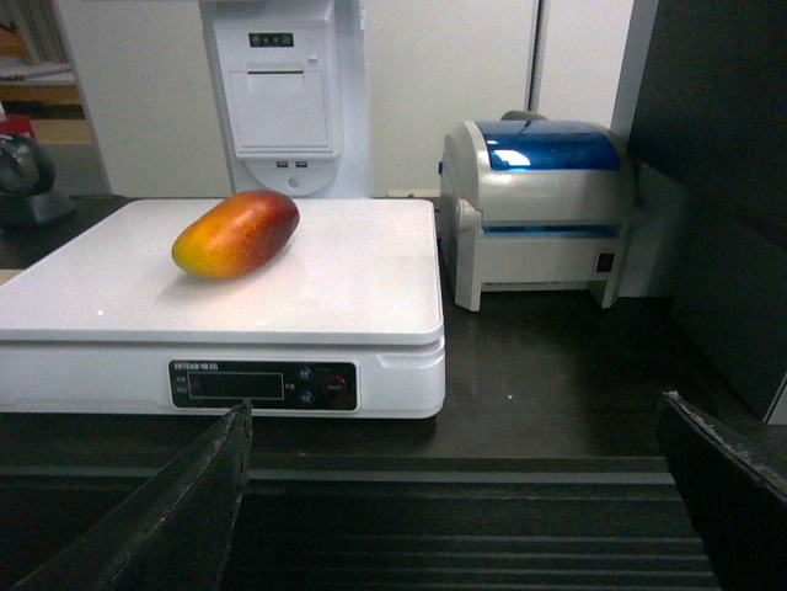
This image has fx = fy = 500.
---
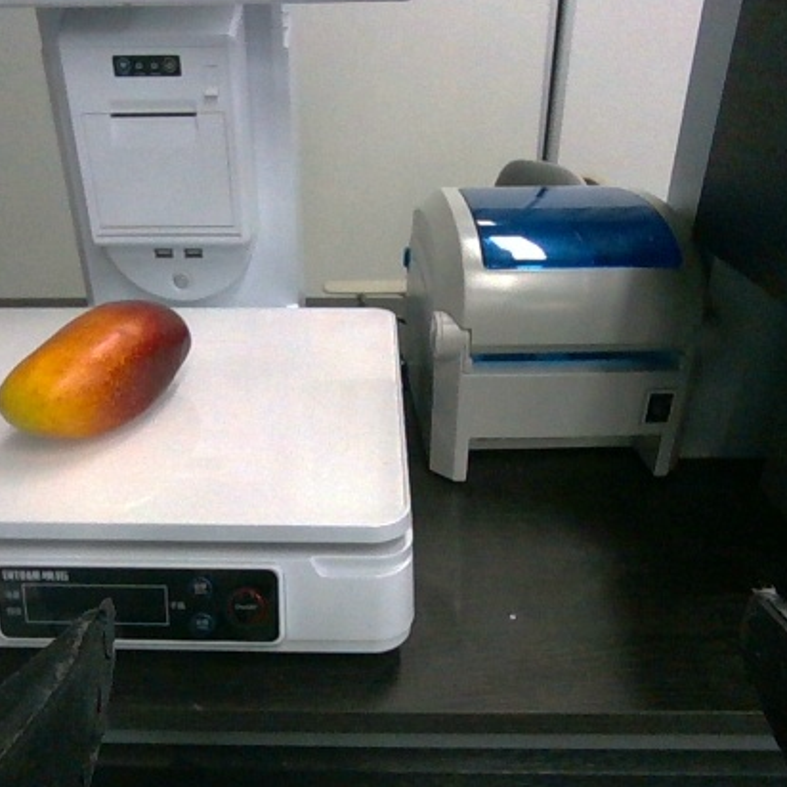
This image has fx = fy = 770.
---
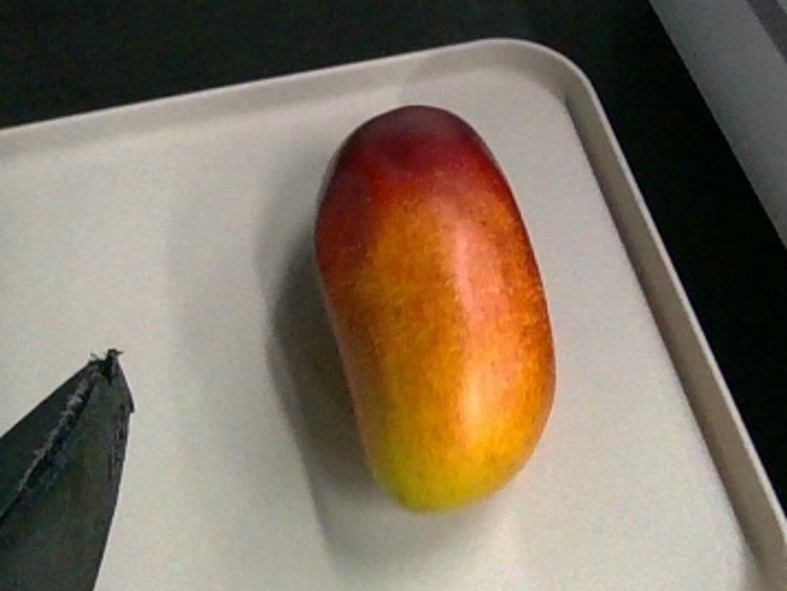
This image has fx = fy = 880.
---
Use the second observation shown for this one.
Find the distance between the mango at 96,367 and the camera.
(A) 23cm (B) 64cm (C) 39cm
(C) 39cm
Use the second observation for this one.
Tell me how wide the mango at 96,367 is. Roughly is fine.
6cm
